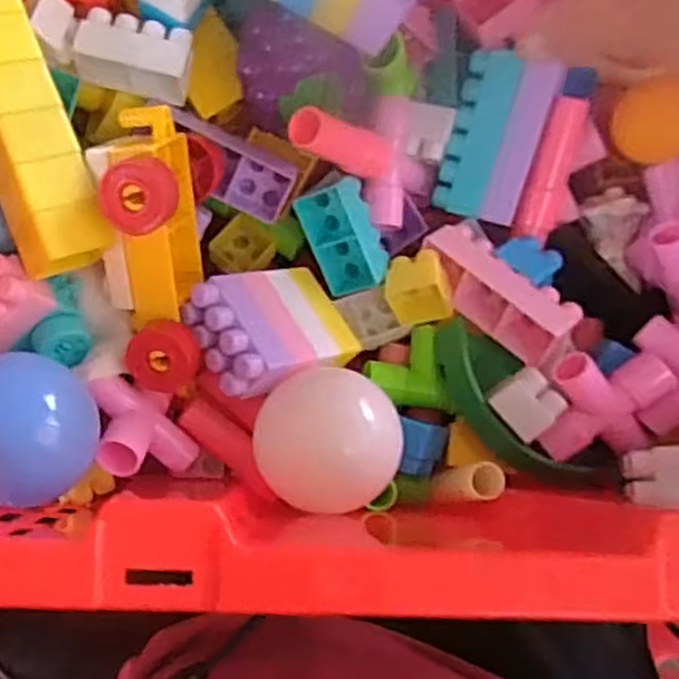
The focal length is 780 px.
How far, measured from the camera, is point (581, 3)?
0.277 meters

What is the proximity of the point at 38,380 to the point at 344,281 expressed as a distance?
0.149 metres

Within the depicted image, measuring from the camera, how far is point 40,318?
30.5cm

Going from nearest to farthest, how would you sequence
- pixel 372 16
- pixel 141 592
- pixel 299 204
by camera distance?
pixel 141 592
pixel 372 16
pixel 299 204

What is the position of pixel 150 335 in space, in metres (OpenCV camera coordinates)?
(-0.076, -0.001, 0.306)

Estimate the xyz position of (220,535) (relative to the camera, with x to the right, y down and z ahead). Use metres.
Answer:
(-0.033, 0.055, 0.211)

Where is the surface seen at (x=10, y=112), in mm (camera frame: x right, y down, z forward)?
(-121, -83, 280)

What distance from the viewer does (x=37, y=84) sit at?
290 mm

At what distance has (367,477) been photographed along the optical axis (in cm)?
31.0

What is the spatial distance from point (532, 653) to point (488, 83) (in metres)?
0.277

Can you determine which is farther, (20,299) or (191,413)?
(191,413)

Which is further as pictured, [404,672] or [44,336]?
[404,672]

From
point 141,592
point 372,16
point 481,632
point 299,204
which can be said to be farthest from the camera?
point 481,632

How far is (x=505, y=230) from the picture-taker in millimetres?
378

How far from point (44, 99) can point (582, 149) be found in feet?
0.764

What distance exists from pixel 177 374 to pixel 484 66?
0.191 metres

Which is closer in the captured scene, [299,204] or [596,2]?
[596,2]

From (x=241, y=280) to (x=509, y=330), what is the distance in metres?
0.117

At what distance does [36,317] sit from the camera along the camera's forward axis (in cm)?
30.5

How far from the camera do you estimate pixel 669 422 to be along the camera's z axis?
352 mm

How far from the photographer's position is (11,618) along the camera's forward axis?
402mm

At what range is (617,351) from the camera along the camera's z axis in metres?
0.347

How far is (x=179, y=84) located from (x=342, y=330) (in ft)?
0.403
